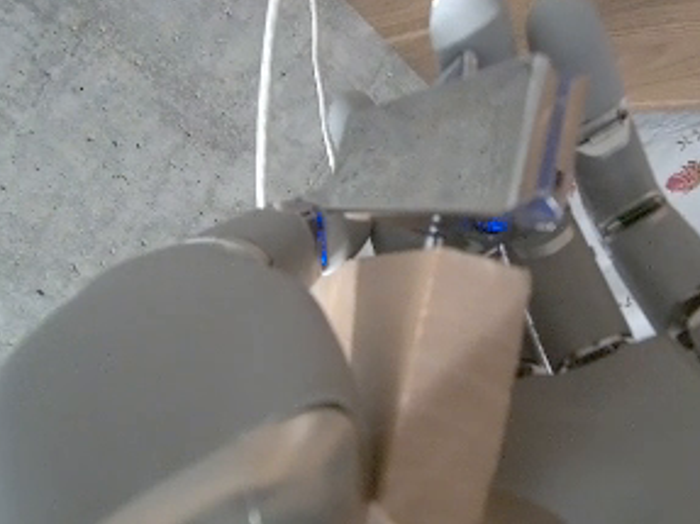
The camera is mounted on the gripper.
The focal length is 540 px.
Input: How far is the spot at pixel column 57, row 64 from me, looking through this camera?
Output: It's about 79.9 cm away.
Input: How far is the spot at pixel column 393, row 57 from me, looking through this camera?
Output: It's about 93.8 cm away.
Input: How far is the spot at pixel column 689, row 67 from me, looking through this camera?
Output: It's about 46.9 cm away.
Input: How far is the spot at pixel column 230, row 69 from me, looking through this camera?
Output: It's about 86.3 cm away.
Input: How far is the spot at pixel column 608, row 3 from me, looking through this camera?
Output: It's about 47.5 cm away.
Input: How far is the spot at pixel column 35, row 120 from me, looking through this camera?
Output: It's about 80.5 cm away.
